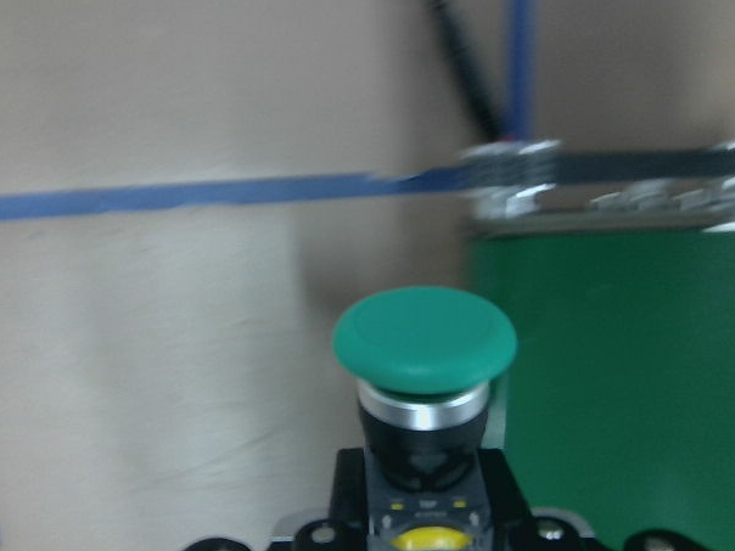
### With the surface at column 705, row 487 as zero, what's the depth of the surface at column 469, row 119, in millimetres?
About 40 millimeters

### Find the distance between the surface at column 153, row 146 and the camera. I need it in millimetres.
About 229 millimeters

### How far from the camera would you say the surface at column 731, row 256 is, in millimetres?
About 181 millimeters

### What is the depth value of the surface at column 9, row 99, in millimetres?
About 221 millimeters

### Please tell me the depth of the surface at column 207, row 500 as seen from the camera. I need it in millimetres.
About 260 millimeters

### Can you tell how far the surface at column 90, row 523 is from the camera, in millimetres?
About 257 millimeters

